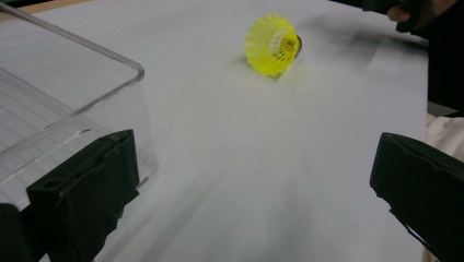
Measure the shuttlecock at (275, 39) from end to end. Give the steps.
Physical size ≈ 6.5 cm
Edges: (250, 66), (291, 24)
Size in the image = √((291 − 250)² + (66 − 24)²) = 59 px
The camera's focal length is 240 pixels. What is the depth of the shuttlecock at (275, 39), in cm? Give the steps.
Depth = focal length × physical size ÷ size in the image = 240 × 6.5 ÷ 59 = 26.4 cm
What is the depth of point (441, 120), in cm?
31.2
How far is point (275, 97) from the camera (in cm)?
24.8
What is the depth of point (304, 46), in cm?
34.7
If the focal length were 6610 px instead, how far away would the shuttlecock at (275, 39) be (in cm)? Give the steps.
Depth = focal length × physical size ÷ size in the image = 6610 × 6.5 ÷ 59 = 728.2 cm
